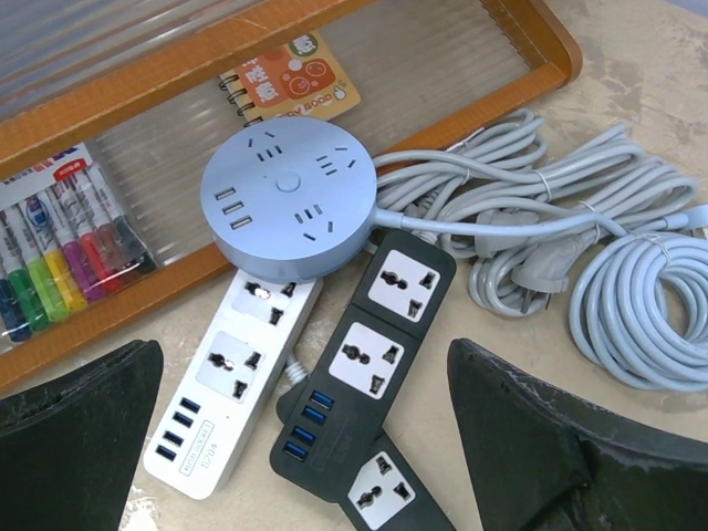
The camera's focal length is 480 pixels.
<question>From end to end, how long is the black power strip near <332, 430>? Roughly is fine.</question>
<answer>Approximately 157mm</answer>
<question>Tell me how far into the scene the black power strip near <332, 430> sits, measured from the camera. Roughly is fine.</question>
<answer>Approximately 265mm</answer>
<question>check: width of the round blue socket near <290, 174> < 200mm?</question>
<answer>Yes</answer>
